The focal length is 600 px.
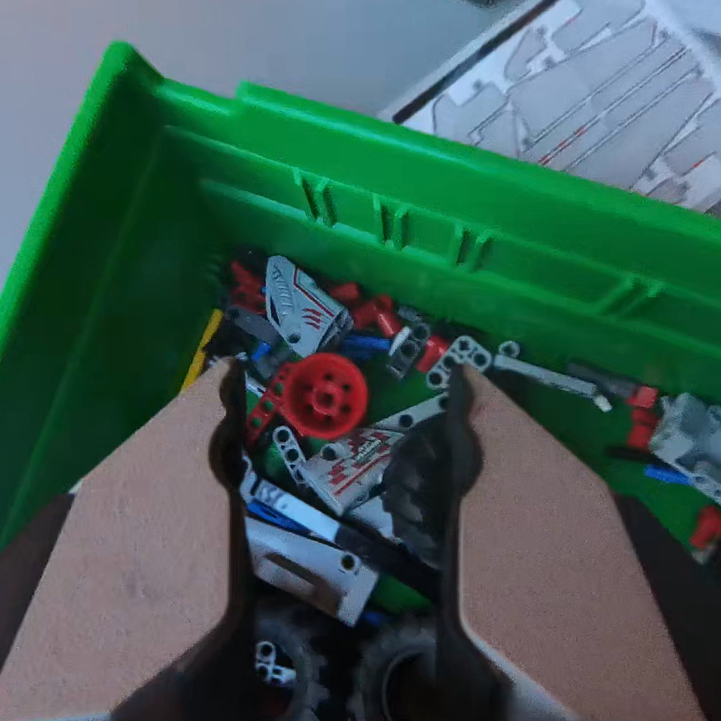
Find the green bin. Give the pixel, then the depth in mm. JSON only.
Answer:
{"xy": [65, 326], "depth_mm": 160}

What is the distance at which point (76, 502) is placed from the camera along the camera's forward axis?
0.289ft

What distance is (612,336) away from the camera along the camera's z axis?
0.20 m

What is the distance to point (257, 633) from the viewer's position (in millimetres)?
195

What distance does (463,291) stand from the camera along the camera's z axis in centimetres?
20.4

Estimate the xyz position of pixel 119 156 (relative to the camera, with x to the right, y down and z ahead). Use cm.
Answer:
(-6.3, -5.1, 16.2)

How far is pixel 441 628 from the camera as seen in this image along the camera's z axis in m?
0.07

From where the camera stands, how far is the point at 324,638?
19.5 cm

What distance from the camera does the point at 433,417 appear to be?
0.21 meters

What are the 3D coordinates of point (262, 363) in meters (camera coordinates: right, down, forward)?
(-0.038, 0.004, 0.234)

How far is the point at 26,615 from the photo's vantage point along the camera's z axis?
70mm
